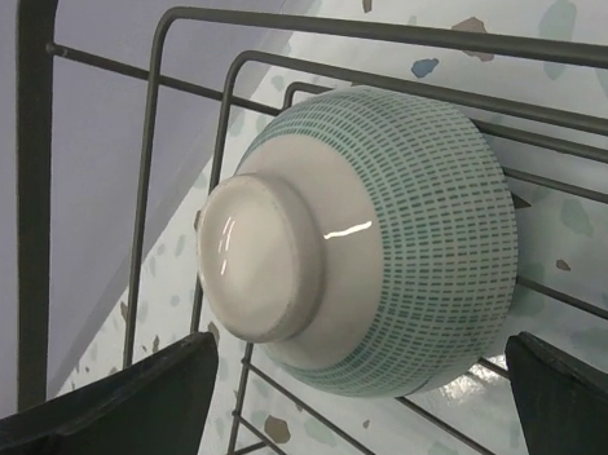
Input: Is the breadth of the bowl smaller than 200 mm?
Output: Yep
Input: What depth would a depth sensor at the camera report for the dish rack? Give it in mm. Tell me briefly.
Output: Depth: 153 mm.
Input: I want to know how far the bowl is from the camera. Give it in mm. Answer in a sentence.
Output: It's about 134 mm away.
